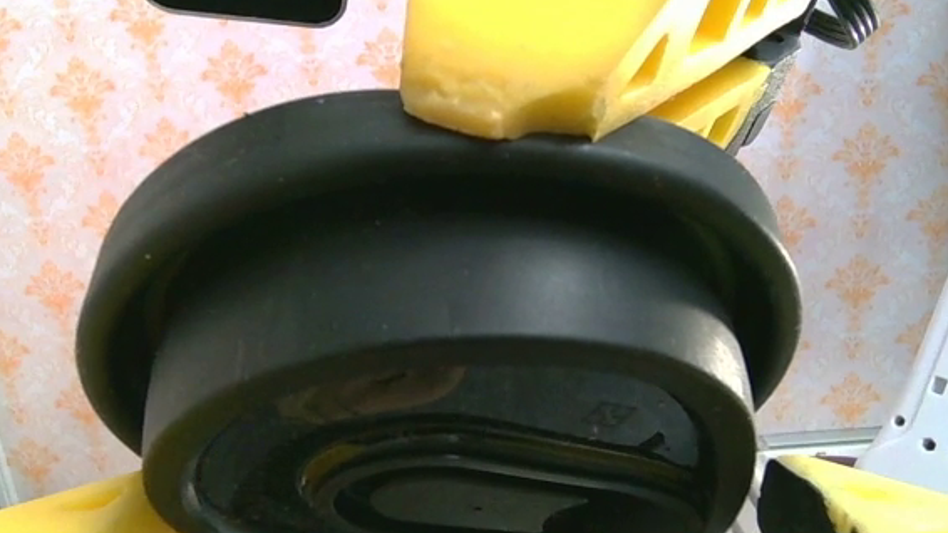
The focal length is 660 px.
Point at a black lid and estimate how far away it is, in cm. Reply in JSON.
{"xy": [451, 352], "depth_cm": 5.5}
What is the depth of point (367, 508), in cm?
8.7
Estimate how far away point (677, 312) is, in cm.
6.3
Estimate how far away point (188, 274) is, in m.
0.07
